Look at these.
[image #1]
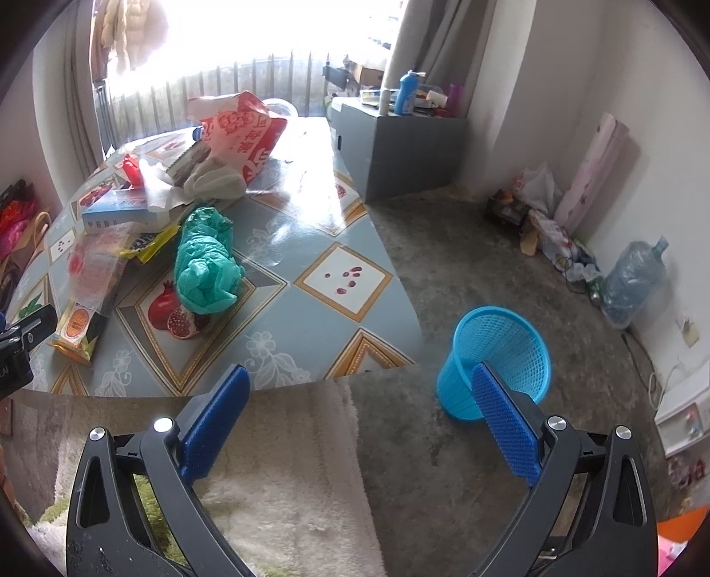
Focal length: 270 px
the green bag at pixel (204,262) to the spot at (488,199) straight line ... 135.1 centimetres.
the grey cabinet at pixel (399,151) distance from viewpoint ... 99.8 centimetres.
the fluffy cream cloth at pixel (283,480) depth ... 17.5 centimetres.
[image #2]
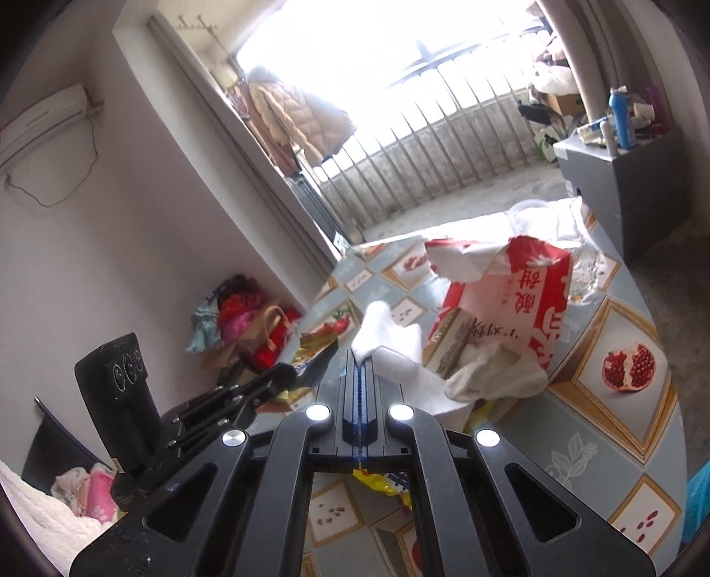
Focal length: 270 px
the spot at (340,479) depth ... 26.5 centimetres.
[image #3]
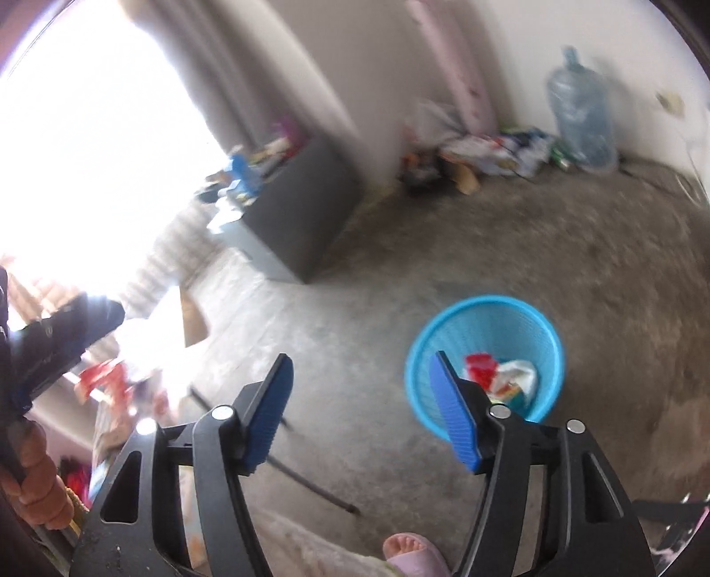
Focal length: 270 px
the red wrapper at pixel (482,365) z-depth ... 50.3 centimetres.
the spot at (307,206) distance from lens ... 107.7 centimetres.
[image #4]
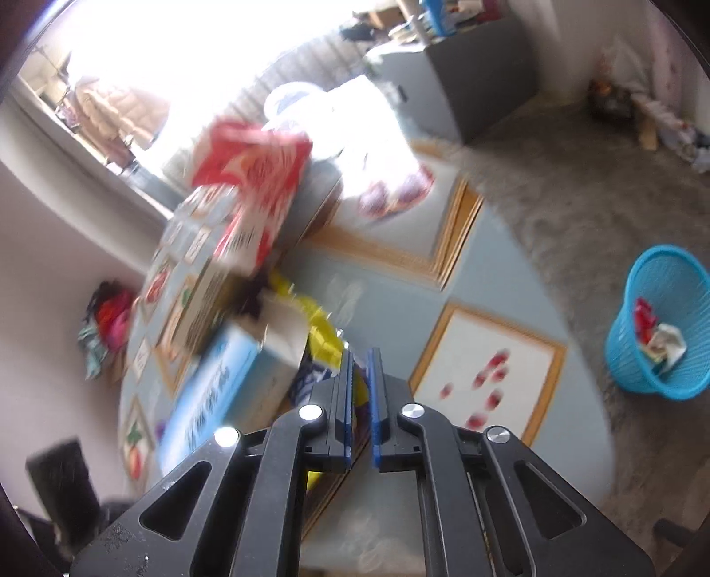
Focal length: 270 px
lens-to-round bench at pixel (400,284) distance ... 18.3 centimetres.
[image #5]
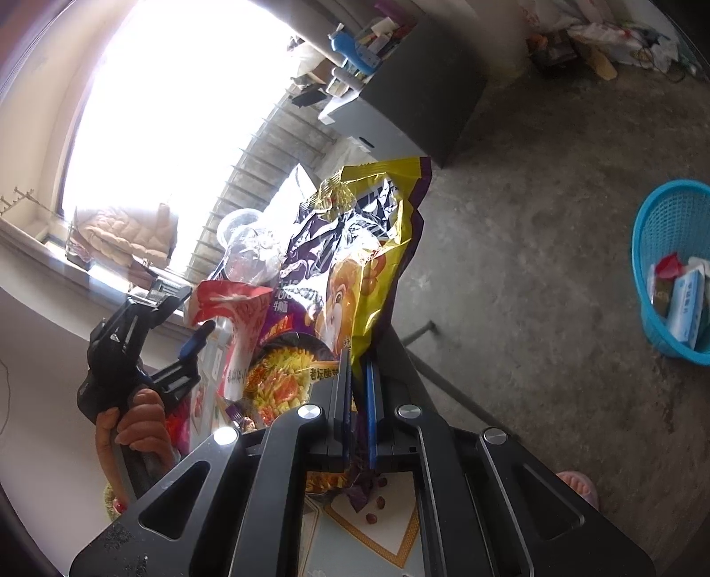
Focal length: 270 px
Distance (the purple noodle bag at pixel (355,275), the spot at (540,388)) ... 50.3 centimetres.
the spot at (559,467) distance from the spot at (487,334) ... 34.7 centimetres.
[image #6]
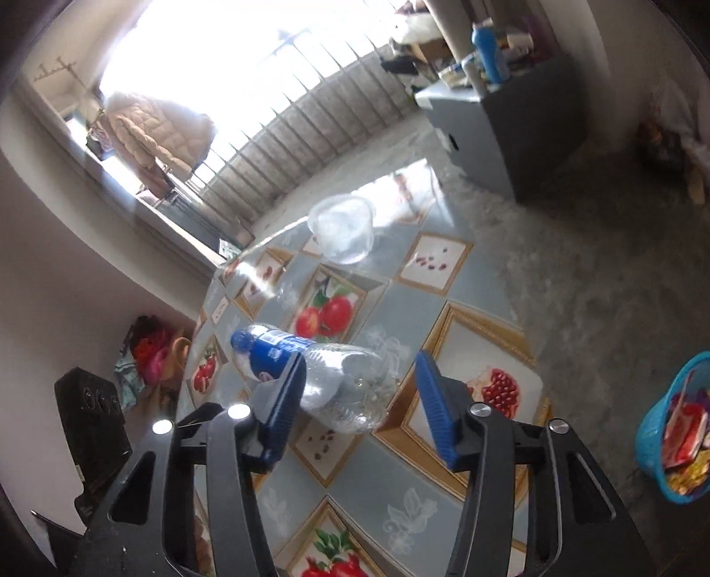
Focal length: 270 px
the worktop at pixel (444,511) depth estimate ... 12.3 centimetres.
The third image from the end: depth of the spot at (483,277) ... 16.0 centimetres.
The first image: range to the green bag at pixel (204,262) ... 16.6 centimetres.
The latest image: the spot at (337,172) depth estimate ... 181.3 centimetres.
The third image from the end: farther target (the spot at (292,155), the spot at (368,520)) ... The spot at (292,155).
